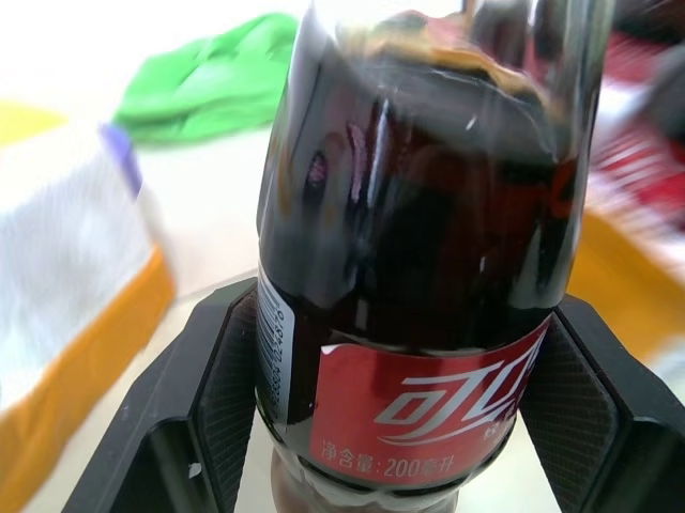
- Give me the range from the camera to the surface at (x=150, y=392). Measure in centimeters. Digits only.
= 6.1
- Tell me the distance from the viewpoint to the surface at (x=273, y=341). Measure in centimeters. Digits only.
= 6.7
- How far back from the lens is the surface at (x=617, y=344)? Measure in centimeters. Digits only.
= 6.8
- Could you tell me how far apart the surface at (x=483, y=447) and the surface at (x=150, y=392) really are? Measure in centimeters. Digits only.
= 5.4
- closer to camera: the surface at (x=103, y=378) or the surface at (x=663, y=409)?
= surface at (x=663, y=409)
